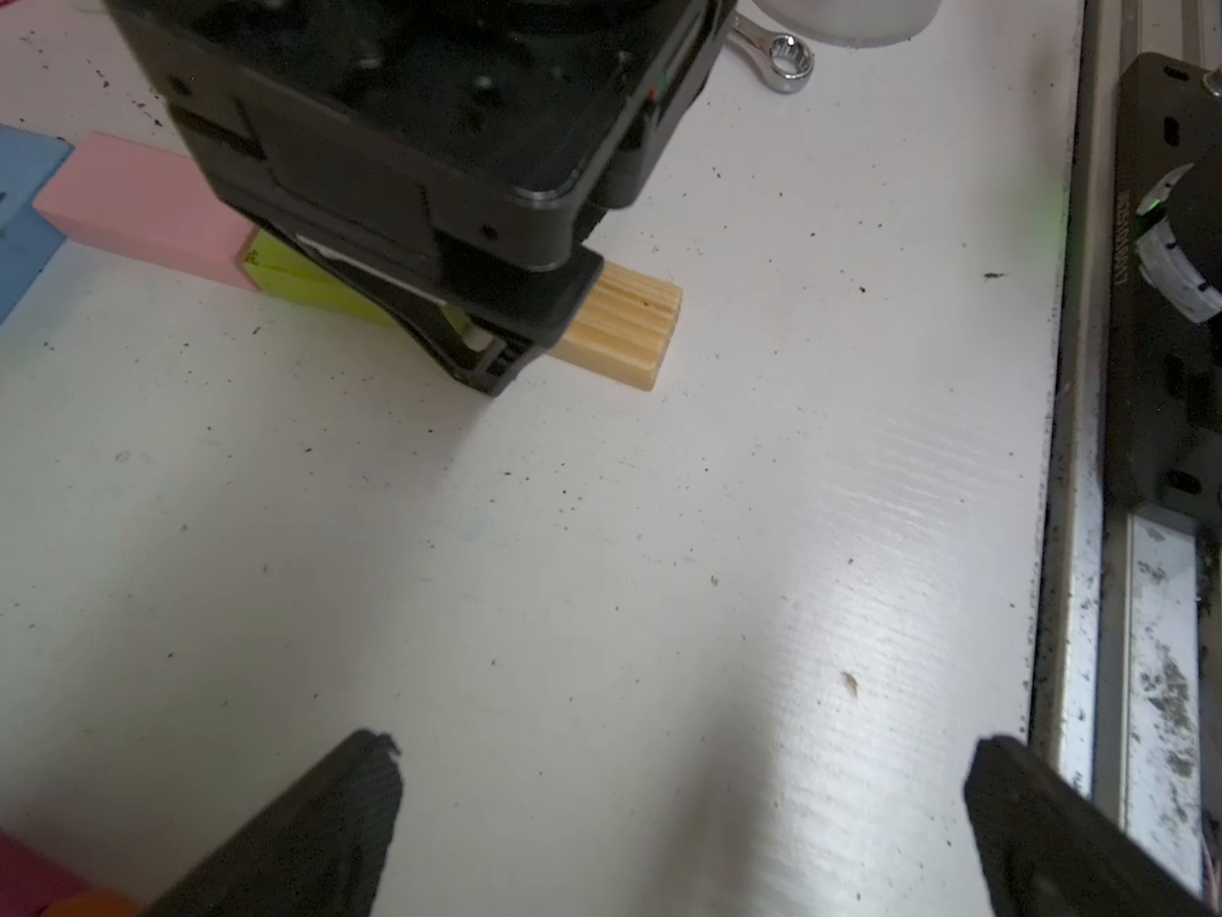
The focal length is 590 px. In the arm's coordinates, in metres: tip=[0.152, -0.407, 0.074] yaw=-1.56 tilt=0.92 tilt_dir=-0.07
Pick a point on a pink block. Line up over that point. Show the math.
Pink block: pixel (130, 201)
Where the gripper would land: (662, 750)
Offset right in the image ~ -0.157 m
Offset up in the image ~ 0.133 m
Image right, in the arm's axes = (cos(yaw), sin(yaw)) = (cos(-1.56), sin(-1.56)) = (0.011, -1.000)
Image up, in the arm's axes = (-sin(yaw), cos(yaw)) = (1.000, 0.011)
Move = offset right * image right + offset up * image up = -0.157 * (0.011, -1.000) + 0.133 * (1.000, 0.011) = (0.131, 0.158) m
Goal = tip + move = (0.152, -0.407) + (0.131, 0.158) = (0.283, -0.249) m
Distance to move = sqrt(0.131**2 + 0.158**2) = 0.205 m
Lined up already (within 0.02 m)? 0.205 >= 0.02, so no
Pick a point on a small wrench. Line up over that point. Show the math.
Small wrench: pixel (775, 49)
Where the gripper would land: (662, 750)
Offset right in the image ~ 0.039 m
Offset up in the image ~ 0.229 m
Image right, in the arm's axes = (cos(yaw), sin(yaw)) = (cos(-1.56), sin(-1.56)) = (0.011, -1.000)
Image up, in the arm's axes = (-sin(yaw), cos(yaw)) = (1.000, 0.011)
Move = offset right * image right + offset up * image up = 0.039 * (0.011, -1.000) + 0.229 * (1.000, 0.011) = (0.229, -0.036) m
Goal = tip + move = (0.152, -0.407) + (0.229, -0.036) = (0.381, -0.443) m
Distance to move = sqrt(0.229**2 + (-0.036)**2) = 0.232 m
Lined up already (within 0.02 m)? 0.232 >= 0.02, so no
